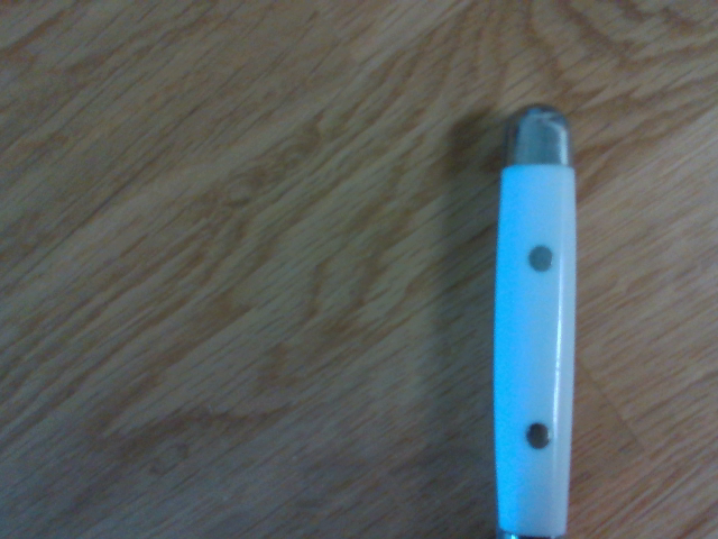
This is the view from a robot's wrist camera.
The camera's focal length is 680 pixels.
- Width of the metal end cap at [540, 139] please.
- Somewhere near 1.2 cm.
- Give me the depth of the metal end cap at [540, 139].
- About 13.6 cm from the camera.
